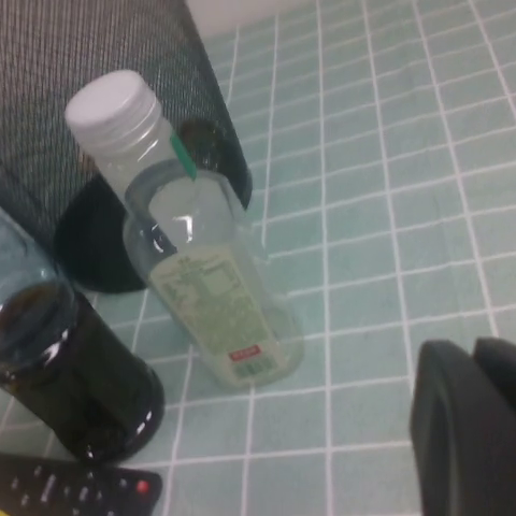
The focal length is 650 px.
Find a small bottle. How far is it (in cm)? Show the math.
Pixel: (191, 246)
Edges: (129, 257), (240, 203)
Size in the image = √((240 - 129)² + (257 - 203)²) = 123 px
Real size ≈ 6.3 cm
Depth = focal length × real size / size in the image = 650 × 6.3 / 123 = 33.3 cm
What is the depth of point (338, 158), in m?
0.52
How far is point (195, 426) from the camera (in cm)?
40.2
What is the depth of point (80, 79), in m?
0.44
